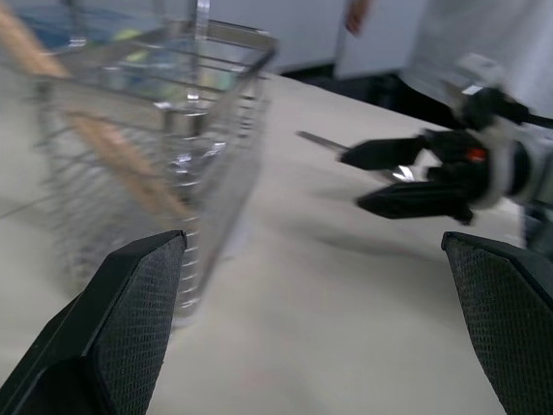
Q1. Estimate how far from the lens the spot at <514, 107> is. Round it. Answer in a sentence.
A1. It's about 27 cm away.

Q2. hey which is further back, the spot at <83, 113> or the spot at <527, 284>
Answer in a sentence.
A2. The spot at <83, 113> is further away.

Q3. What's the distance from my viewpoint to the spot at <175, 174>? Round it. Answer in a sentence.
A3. The depth is 17 cm.

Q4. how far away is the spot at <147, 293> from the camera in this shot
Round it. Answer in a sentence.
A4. Its depth is about 8 cm.

